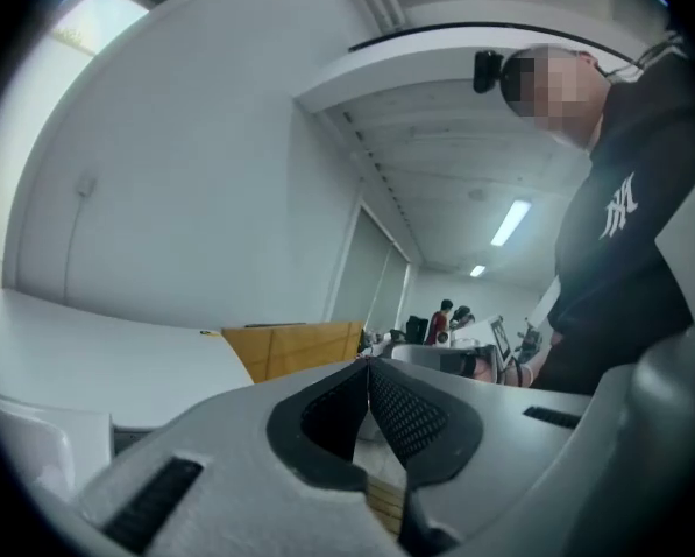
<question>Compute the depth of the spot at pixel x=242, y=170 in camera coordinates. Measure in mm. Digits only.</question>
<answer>892</answer>
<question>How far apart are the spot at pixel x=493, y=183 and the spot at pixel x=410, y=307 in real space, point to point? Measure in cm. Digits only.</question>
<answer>450.0</answer>
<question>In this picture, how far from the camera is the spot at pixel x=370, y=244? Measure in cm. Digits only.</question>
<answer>298.8</answer>
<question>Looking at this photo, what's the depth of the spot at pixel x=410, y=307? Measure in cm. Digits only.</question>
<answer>547.4</answer>
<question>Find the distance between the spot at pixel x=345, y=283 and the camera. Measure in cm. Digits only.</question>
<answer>260.8</answer>
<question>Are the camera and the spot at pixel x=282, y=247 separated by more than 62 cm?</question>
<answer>Yes</answer>
